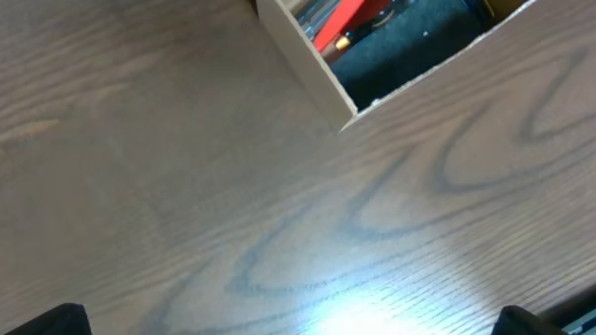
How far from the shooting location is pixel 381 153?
41.4cm

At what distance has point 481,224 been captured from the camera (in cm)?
41.3

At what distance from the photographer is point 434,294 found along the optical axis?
1.336ft

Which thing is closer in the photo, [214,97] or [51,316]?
[51,316]

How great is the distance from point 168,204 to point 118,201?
0.05 m

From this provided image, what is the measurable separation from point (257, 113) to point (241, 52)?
60 mm

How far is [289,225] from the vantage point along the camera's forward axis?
15.99 inches

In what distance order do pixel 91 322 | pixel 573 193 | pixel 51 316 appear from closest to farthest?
pixel 51 316 < pixel 91 322 < pixel 573 193

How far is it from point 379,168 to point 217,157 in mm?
153

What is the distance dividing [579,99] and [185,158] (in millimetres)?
382

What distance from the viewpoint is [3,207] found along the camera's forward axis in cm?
39.6

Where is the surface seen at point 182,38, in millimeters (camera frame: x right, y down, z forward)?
(-110, -123, 414)

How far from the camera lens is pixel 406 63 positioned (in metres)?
0.39

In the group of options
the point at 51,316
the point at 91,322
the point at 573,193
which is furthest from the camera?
the point at 573,193

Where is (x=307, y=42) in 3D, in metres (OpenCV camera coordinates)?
(0.006, -0.088, 0.309)

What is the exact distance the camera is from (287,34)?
34.8 centimetres

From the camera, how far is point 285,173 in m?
0.41

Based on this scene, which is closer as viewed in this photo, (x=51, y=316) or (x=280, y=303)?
(x=51, y=316)

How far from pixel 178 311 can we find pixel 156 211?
0.10 metres

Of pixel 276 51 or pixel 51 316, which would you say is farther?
pixel 276 51

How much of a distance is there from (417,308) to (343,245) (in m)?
0.09

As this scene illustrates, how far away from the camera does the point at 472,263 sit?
411 mm

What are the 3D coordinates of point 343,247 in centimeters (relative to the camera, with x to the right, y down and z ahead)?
(4.2, 7.4, 40.7)
